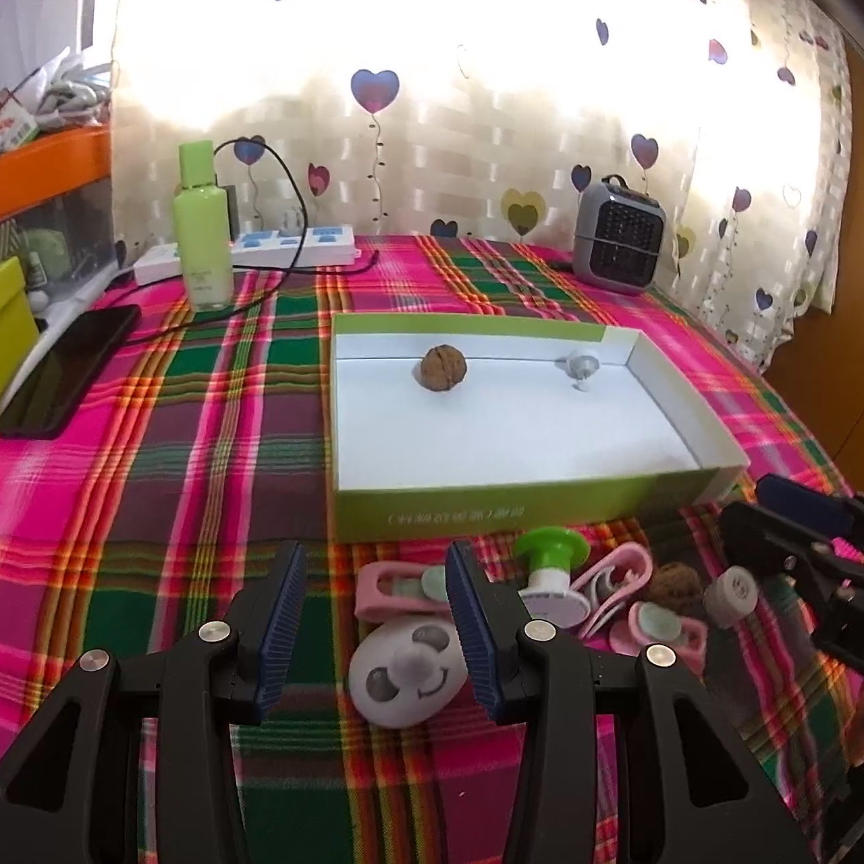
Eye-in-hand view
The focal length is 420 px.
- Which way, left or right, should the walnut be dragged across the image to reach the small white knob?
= right
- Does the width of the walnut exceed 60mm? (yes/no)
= No
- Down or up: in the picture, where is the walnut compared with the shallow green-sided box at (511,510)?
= up
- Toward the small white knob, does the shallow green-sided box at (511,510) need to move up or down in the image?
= up
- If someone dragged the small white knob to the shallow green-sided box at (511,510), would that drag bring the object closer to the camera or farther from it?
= closer
